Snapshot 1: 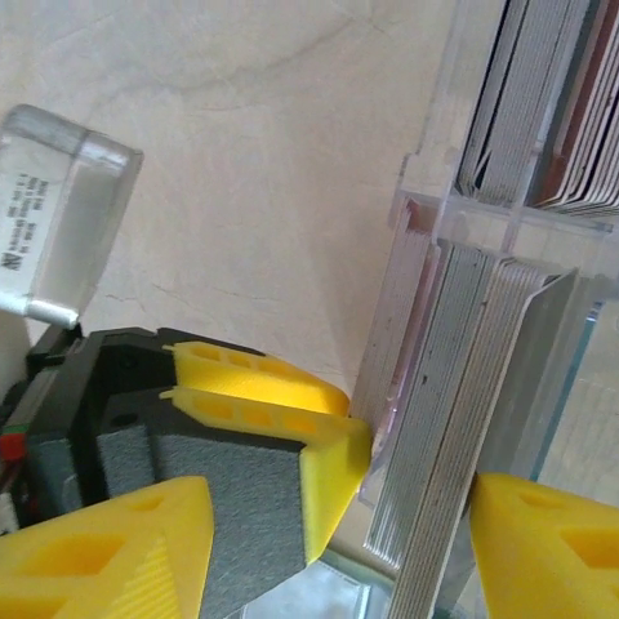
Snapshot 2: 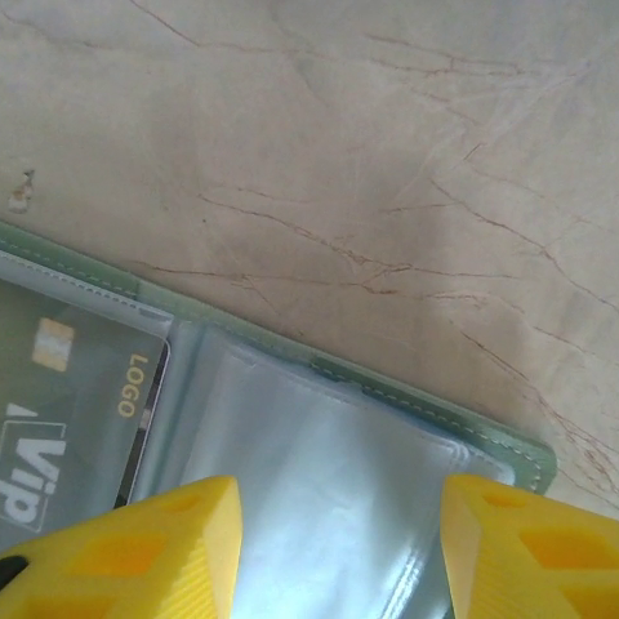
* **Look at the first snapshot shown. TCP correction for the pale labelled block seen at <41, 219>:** 6.0 cm left, 4.4 cm up.
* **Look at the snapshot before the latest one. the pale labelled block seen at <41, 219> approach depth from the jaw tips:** 3.2 cm.
